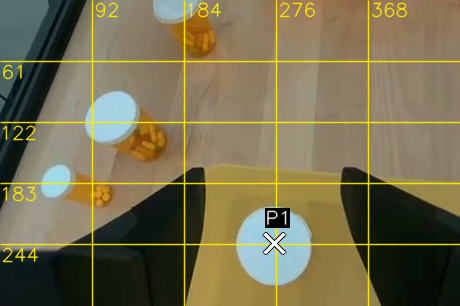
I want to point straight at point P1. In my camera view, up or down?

In the picture, down.

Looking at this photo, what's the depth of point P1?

About 193 millimetres.

